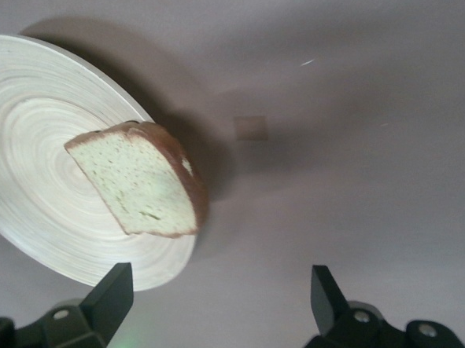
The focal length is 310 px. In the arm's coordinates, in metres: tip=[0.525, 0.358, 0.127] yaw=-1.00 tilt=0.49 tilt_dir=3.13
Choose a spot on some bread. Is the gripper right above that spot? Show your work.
Bread: at (137, 166)
Where the gripper would land: (271, 157)
Offset right in the picture ≈ -0.098 m
Offset up in the picture ≈ 0.011 m, ignoring height (the point only appears below the landing spot because of the viewpoint)
Picture right, in the arm's axes = (cos(yaw), sin(yaw)) = (cos(-1.00), sin(-1.00)) = (0.540, -0.841)
Picture up, in the arm's axes = (-sin(yaw), cos(yaw)) = (0.841, 0.540)
Move = offset right * picture right + offset up * picture up = -0.098 * (0.540, -0.841) + 0.011 * (0.841, 0.540) = (-0.044, 0.088) m
Goal = tip + move = (0.525, 0.358) + (-0.044, 0.088) = (0.481, 0.446) m
Length of the move = sqrt((-0.044)^2 + 0.088^2) = 0.098 m
Lined up (within 0.02 m)? 0.098 >= 0.02, so no
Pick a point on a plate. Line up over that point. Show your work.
Plate: at (51, 97)
Where the gripper would land: (271, 157)
Offset right in the picture ≈ -0.210 m
Offset up in the picture ≈ 0.046 m
Picture right, in the arm's axes = (cos(yaw), sin(yaw)) = (cos(-1.00), sin(-1.00)) = (0.540, -0.841)
Picture up, in the arm's axes = (-sin(yaw), cos(yaw)) = (0.841, 0.540)
Move = offset right * picture right + offset up * picture up = -0.210 * (0.540, -0.841) + 0.046 * (0.841, 0.540) = (-0.075, 0.201) m
Goal = tip + move = (0.525, 0.358) + (-0.075, 0.201) = (0.450, 0.559) m
Length of the move = sqrt((-0.075)^2 + 0.201^2) = 0.215 m
Already lined up (within 0.02 m)? 0.215 >= 0.02, so no
